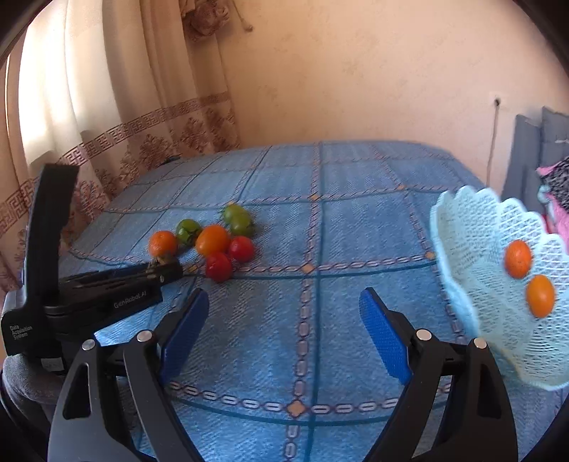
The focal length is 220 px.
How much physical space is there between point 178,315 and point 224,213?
0.668 ft

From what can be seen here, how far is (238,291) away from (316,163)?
29.0 cm

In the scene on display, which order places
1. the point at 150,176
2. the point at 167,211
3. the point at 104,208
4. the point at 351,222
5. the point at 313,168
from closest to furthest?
1. the point at 351,222
2. the point at 167,211
3. the point at 313,168
4. the point at 104,208
5. the point at 150,176

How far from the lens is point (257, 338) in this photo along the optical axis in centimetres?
15.7

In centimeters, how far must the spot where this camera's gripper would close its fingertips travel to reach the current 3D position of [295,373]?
6.3

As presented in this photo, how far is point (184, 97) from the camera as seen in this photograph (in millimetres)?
639

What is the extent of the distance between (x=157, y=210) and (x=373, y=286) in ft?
1.164

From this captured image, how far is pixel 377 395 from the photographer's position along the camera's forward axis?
105mm

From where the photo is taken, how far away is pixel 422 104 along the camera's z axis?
0.783m

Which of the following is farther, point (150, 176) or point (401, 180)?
point (150, 176)

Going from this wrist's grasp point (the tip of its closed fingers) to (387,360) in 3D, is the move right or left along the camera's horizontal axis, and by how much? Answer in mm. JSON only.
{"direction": "right", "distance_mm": 42}

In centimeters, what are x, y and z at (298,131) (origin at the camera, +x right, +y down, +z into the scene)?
(8.4, -53.0, 104.6)

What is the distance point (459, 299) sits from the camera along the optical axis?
0.086 metres

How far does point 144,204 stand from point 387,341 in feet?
1.471

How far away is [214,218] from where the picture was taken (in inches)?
11.96

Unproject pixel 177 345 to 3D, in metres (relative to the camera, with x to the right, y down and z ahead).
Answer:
(-0.041, 0.044, 0.071)

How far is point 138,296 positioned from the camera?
0.381 ft

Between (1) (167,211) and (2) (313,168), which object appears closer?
(1) (167,211)

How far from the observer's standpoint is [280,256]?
0.741 ft

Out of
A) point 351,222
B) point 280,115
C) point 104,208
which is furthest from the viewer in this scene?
point 280,115

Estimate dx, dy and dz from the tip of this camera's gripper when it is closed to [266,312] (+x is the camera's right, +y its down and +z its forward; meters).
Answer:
(-0.015, 0.031, 0.047)

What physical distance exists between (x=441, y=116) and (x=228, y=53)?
1.141 metres

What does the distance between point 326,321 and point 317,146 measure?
0.425m

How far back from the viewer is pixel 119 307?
0.102 m

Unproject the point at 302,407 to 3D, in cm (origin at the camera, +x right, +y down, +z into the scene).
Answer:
(1.3, 11.5, 10.9)

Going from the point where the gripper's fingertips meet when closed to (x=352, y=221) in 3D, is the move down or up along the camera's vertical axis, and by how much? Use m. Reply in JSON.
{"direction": "up", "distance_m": 0.051}

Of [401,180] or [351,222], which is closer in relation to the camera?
[351,222]
